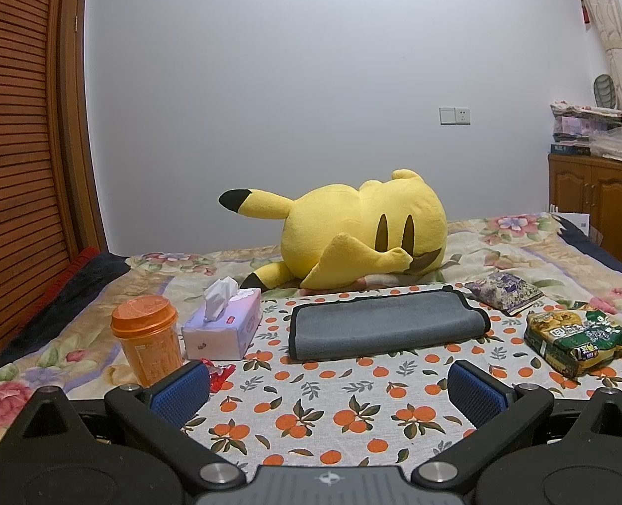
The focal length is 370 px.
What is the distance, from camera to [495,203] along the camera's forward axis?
1.874m

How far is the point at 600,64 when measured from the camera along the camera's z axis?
1.475m

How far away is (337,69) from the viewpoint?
170.9 centimetres

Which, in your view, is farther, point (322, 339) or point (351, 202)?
point (351, 202)

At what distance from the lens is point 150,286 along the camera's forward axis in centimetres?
87.9

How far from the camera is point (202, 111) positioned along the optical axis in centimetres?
176.0

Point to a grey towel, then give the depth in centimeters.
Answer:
[385, 327], 54.4 centimeters

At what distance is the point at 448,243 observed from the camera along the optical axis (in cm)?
102.6

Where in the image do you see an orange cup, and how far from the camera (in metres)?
[146, 339], 0.371 metres

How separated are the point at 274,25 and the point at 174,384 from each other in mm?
1959

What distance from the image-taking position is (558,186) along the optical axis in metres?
1.738

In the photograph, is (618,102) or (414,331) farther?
(618,102)

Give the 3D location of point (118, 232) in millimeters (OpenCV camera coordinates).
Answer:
(-1108, -130, 1929)

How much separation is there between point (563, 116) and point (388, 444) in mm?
2081

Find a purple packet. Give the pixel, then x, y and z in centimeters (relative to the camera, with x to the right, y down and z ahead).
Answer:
(504, 290), at (34.5, 6.3, 59.4)

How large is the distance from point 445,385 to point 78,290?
831 mm

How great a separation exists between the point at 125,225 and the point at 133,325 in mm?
1788

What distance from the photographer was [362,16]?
1629 millimetres

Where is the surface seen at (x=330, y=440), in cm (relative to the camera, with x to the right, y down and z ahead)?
(1.9, 19.3, 34.7)

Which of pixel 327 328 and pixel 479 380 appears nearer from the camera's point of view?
pixel 479 380

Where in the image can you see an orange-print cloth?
(328,411)

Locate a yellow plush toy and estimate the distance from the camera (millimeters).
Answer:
[358,232], 798 millimeters
